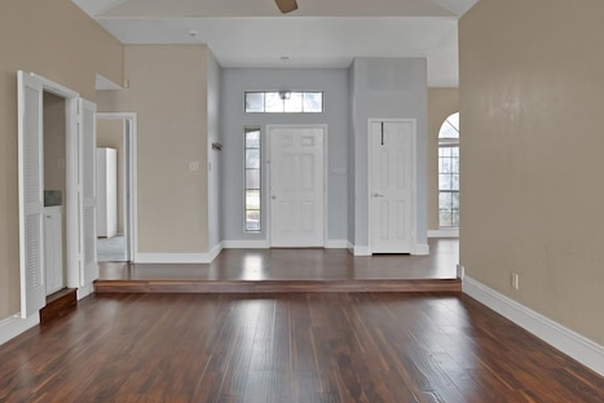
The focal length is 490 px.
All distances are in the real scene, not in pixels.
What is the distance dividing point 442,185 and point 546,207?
5670 mm

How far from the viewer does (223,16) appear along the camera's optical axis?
493 centimetres

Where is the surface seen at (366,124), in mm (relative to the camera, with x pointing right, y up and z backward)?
(902, 1080, -6814)

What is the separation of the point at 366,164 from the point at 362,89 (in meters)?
1.05

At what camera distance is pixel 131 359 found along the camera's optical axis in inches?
122

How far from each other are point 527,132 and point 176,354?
3.02 meters

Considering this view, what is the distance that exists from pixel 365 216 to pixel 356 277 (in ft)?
5.86

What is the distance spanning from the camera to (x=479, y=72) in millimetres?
4540

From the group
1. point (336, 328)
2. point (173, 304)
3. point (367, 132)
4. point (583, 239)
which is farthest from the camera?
point (367, 132)

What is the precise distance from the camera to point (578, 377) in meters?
2.88

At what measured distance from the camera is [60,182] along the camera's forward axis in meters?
4.60

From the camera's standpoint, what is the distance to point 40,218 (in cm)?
385

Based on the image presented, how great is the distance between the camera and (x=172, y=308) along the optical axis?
173 inches

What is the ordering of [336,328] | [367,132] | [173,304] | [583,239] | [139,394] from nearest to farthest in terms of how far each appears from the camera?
[139,394] < [583,239] < [336,328] < [173,304] < [367,132]

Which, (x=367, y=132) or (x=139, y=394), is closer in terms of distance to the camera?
(x=139, y=394)

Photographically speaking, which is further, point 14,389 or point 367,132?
point 367,132

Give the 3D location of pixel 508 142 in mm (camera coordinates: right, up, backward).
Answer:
(1697, 485, -4040)

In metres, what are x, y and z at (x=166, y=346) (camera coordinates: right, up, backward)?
(-0.94, -1.00, -3.34)

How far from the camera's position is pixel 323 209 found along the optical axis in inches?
297

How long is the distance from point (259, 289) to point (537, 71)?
10.4 ft

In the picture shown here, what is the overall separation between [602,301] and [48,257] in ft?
14.1

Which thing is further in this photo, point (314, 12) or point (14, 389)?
point (314, 12)

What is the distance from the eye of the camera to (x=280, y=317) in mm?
4067
